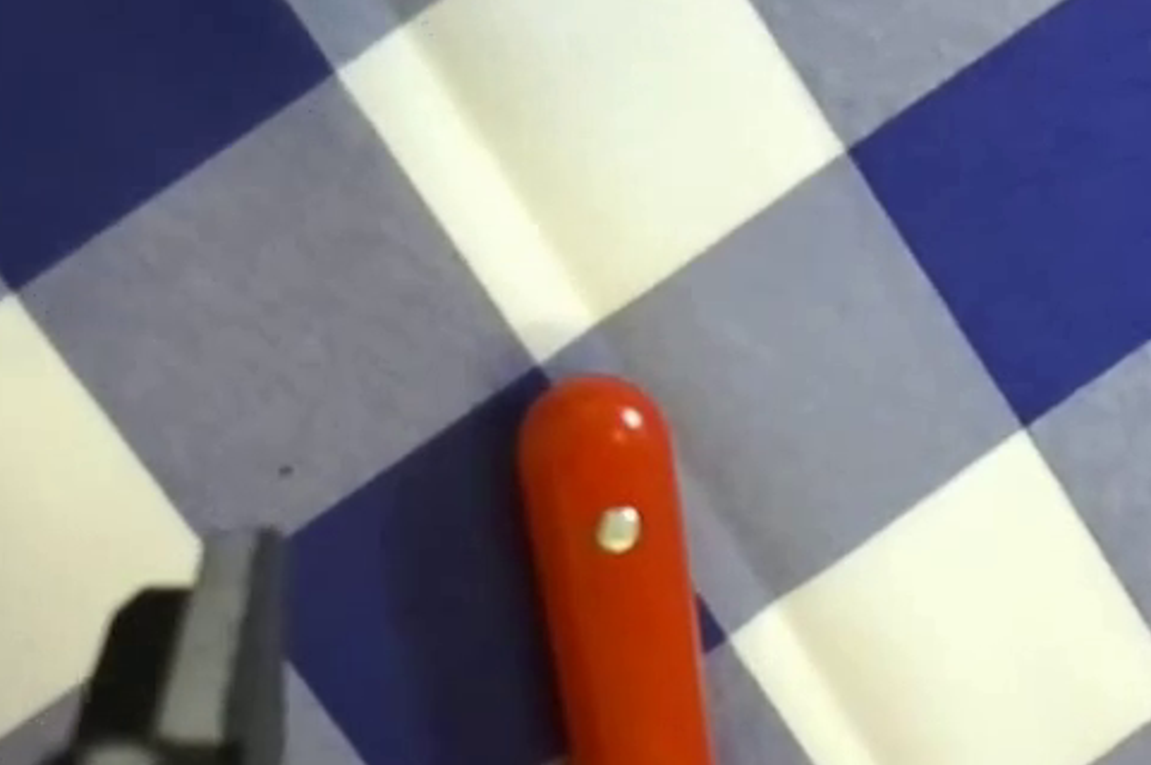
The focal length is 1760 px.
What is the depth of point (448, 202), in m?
0.198
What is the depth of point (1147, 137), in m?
0.207
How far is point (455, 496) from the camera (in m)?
0.202
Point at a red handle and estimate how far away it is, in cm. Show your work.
Position in the image: (599, 464)
Opposite edges: (564, 707), (699, 688)
Apparent size = √((699 − 564)² + (707 − 688)²) = 136 px
True size ≈ 1.5 cm
Depth = focal length × true size / apparent size = 1760 × 1.5 / 136 = 19.4 cm
